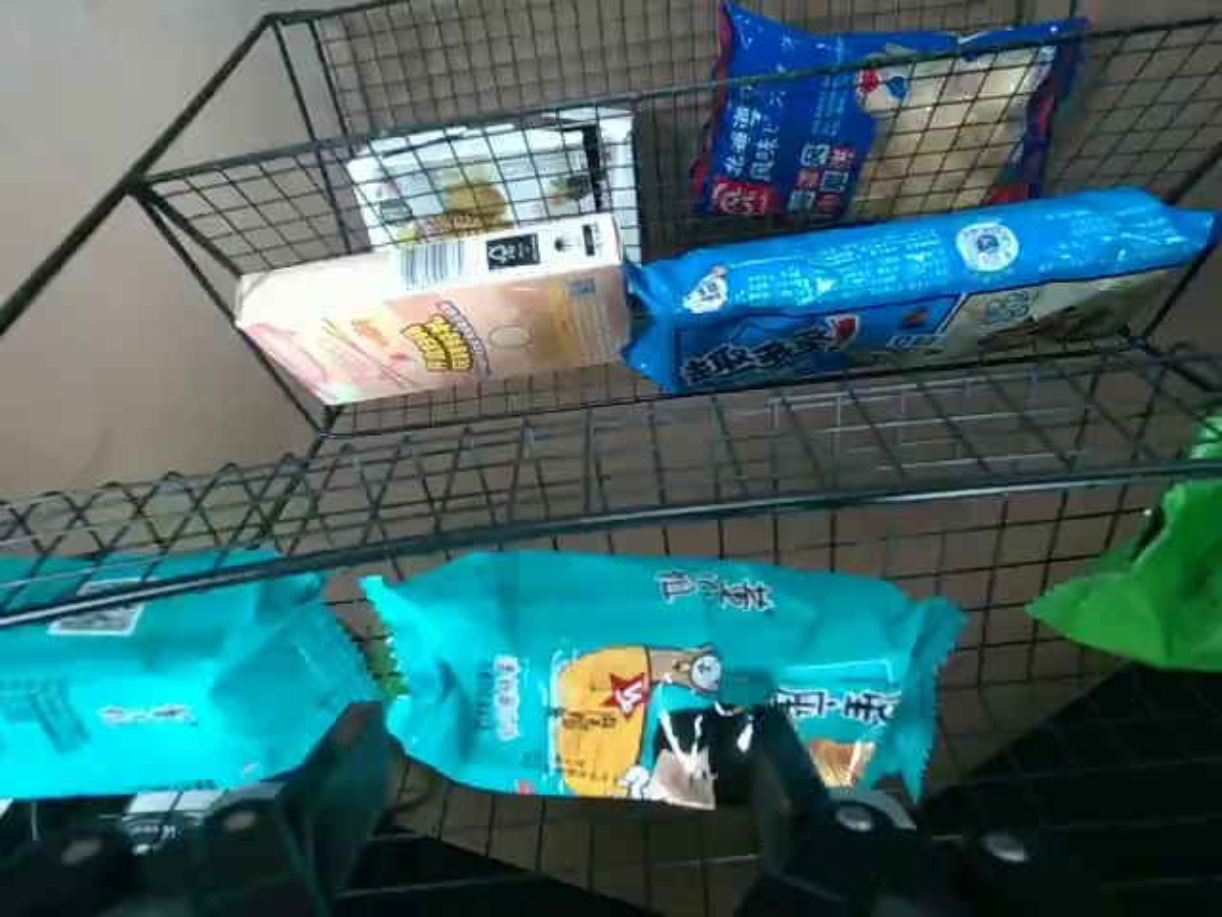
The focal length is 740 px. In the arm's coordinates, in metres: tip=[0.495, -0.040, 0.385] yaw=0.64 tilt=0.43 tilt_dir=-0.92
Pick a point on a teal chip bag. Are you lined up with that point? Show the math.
Teal chip bag: pixel (566, 673)
Spot straight below the gripper: (573, 720)
Offset right in the image ≈ -0.001 m
Offset up in the image ≈ 0.018 m
Image right, in the arm's axes = (cos(yaw), sin(yaw)) = (cos(0.64), sin(0.64)) = (0.802, 0.597)
Image up, in the arm's axes = (-sin(yaw), cos(yaw)) = (-0.597, 0.802)
Move = offset right * image right + offset up * image up = -0.001 * (0.802, 0.597) + 0.018 * (-0.597, 0.802) = (-0.012, 0.014) m
Target = tip + move = (0.495, -0.040) + (-0.012, 0.014) = (0.483, -0.026) m
Length of the move = sqrt((-0.012)^2 + 0.014^2) = 0.018 m
Lined up (within 0.02 m)? 0.018 < 0.02, so yes
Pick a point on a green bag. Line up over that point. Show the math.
Green bag: pixel (1148, 606)
Spot straight below the gripper: (573, 720)
Offset right in the image ≈ 0.112 m
Offset up in the image ≈ 0.029 m
Image right, in the arm's axes = (cos(yaw), sin(yaw)) = (cos(0.64), sin(0.64)) = (0.802, 0.597)
Image up, in the arm's axes = (-sin(yaw), cos(yaw)) = (-0.597, 0.802)
Move = offset right * image right + offset up * image up = 0.112 * (0.802, 0.597) + 0.029 * (-0.597, 0.802) = (0.073, 0.090) m
Target = tip + move = (0.495, -0.040) + (0.073, 0.090) = (0.568, 0.050) m
Length of the move = sqrt(0.073^2 + 0.090^2) = 0.116 m
Lined up before moving (within 0.02 m)? 0.116 >= 0.02, so no
